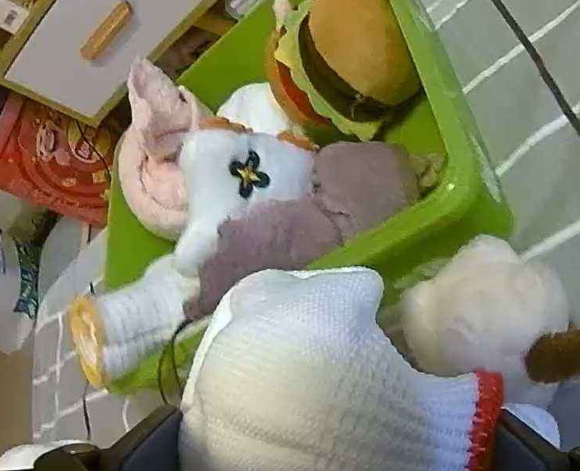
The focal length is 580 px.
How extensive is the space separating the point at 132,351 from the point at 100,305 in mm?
30

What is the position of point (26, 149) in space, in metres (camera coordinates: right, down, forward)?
(-0.529, -0.179, 1.091)

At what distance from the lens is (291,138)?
0.961ft

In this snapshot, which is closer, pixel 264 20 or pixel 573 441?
pixel 573 441

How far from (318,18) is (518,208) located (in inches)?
5.31

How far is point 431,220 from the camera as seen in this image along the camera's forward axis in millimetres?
213

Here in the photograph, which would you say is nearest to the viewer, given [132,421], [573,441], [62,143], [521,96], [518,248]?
[573,441]

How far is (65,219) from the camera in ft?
4.956

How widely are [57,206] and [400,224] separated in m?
1.142

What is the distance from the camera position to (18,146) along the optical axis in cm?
108.0

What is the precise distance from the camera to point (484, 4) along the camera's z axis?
312 mm

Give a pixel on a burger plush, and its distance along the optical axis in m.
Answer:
(350,57), 0.278 m

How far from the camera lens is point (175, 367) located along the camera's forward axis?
29.9 centimetres

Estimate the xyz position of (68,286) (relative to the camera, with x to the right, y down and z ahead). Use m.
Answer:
(-0.230, 0.050, 0.580)

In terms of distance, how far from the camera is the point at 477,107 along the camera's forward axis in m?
0.292

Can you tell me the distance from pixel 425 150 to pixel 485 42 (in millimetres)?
72

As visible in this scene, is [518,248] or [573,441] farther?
[518,248]

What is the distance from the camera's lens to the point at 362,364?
11.8 cm

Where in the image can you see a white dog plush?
(492, 309)

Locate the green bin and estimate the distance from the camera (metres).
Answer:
[452, 183], 0.209 metres
